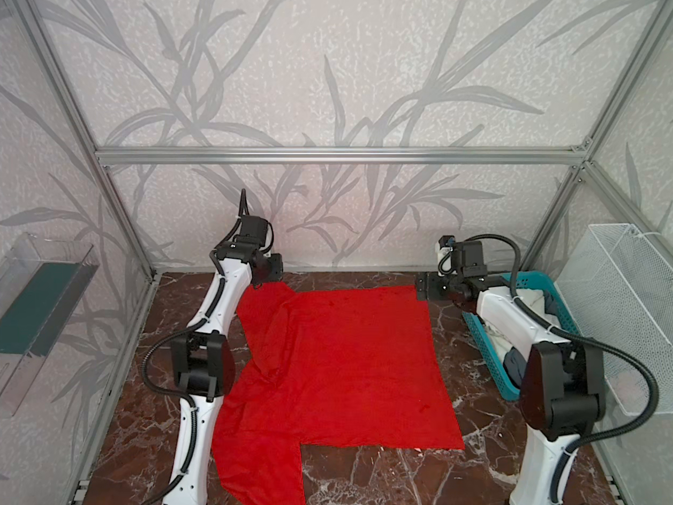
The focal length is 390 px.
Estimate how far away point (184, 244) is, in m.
1.215
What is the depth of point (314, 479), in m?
0.839
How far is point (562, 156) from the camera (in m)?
0.968
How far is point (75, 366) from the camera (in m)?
0.925
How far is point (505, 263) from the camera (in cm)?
128.0
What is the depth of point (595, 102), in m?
0.897
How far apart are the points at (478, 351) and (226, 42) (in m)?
0.931
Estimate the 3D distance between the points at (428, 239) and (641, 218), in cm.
51.8
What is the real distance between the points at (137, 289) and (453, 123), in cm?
101.7
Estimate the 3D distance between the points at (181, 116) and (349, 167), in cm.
42.2
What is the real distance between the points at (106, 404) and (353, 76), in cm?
97.2
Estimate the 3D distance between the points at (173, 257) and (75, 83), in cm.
51.8
